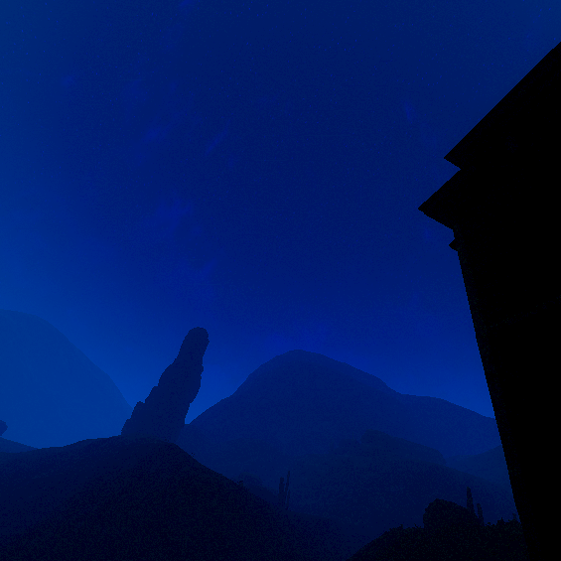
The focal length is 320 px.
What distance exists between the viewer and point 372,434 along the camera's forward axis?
66.4m

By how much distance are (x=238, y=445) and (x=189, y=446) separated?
41.9 ft

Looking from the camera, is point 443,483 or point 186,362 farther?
point 186,362

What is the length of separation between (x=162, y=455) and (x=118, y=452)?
1026cm

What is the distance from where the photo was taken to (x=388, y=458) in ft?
193

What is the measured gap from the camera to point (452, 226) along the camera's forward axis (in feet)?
19.8

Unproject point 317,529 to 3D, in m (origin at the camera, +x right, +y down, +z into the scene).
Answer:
(4.59, 31.22, 39.36)

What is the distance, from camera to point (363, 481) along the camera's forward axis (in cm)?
5362

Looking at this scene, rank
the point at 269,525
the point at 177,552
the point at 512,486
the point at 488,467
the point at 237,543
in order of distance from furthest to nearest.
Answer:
the point at 488,467
the point at 269,525
the point at 237,543
the point at 177,552
the point at 512,486

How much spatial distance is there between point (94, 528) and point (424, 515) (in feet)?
95.6

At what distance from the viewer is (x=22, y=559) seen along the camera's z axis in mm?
26706

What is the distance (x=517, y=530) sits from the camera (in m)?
16.5

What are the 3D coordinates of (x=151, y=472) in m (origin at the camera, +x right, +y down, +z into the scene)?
(-15.51, 23.25, 38.31)

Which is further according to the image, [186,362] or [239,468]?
[186,362]

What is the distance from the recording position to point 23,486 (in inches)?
1626

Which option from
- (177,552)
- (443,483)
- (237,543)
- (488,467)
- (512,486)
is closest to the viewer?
(512,486)

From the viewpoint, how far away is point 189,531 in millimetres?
28885

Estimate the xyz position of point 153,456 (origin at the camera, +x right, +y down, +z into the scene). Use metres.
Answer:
(-16.54, 23.12, 41.51)

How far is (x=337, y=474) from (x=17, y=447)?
7499 centimetres

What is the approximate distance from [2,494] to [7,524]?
289 inches

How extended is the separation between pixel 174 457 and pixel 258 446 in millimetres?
40837

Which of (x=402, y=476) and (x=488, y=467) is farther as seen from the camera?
(x=488, y=467)

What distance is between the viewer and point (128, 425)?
65.9m
